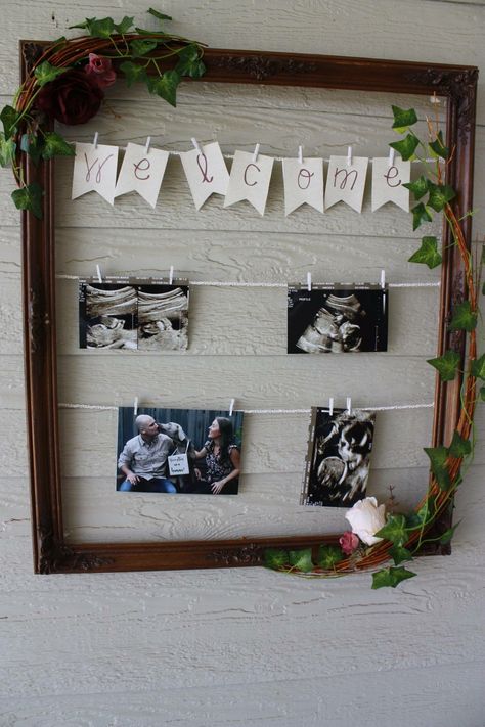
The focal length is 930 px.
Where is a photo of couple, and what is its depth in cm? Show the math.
Location: (179, 451)
Edges: (118, 449), (239, 453)
Apparent span = sqrt((239 - 118)**2 + (453 - 449)**2) = 121 px
True span ~ 15.0 cm
Depth = focal length * true span / apparent span = 930 * 15.0 / 121 = 115.3 cm
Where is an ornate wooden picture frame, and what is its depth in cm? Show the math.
Location: (45, 307)
Edges: (33, 544), (417, 65)
Apparent span = sqrt((417 - 33)**2 + (544 - 65)**2) = 614 px
True span ~ 73.9 cm
Depth = focal length * true span / apparent span = 930 * 73.9 / 614 = 111.9 cm
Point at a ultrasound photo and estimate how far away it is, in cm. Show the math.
Location: (133, 314)
Edges: (79, 313), (187, 316)
Apparent span = sqrt((187 - 79)**2 + (316 - 313)**2) = 108 px
True span ~ 13.1 cm
Depth = focal length * true span / apparent span = 930 * 13.1 / 108 = 112.8 cm
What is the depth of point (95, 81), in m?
1.06
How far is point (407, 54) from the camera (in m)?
1.15
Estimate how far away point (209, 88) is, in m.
1.11
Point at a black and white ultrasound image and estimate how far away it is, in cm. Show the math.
Location: (338, 457)
Edges: (327, 506), (347, 411)
Apparent span = sqrt((347 - 327)**2 + (506 - 411)**2) = 97 px
True span ~ 12.3 cm
Depth = focal length * true span / apparent span = 930 * 12.3 / 97 = 117.9 cm
